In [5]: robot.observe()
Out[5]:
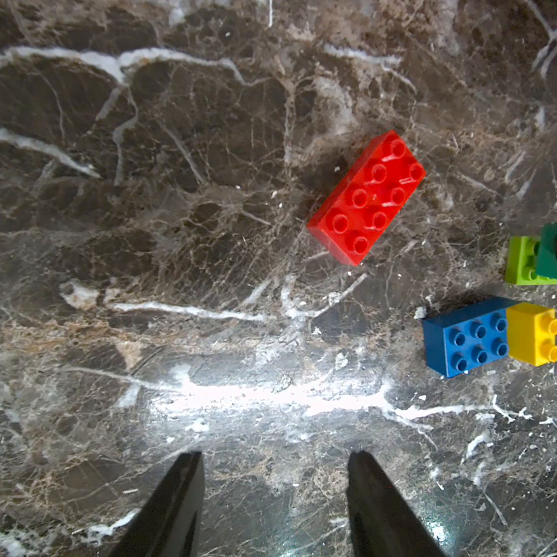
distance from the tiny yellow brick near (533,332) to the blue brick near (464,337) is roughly 4 centimeters
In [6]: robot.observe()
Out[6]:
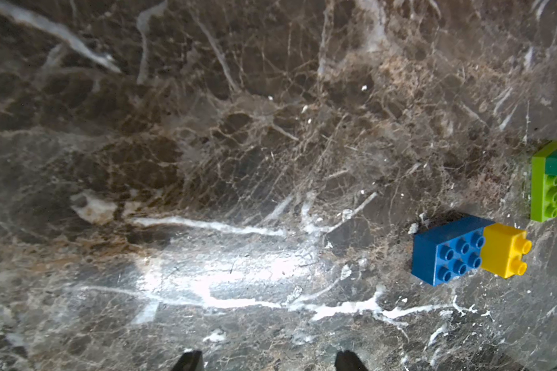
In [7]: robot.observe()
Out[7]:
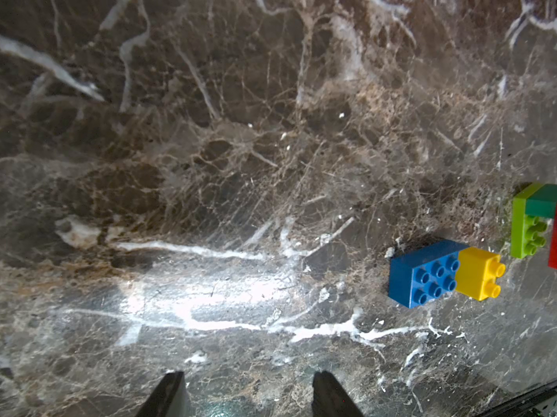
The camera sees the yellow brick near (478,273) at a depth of 19 centimeters.
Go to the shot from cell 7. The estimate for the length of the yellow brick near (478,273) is 3 centimeters.
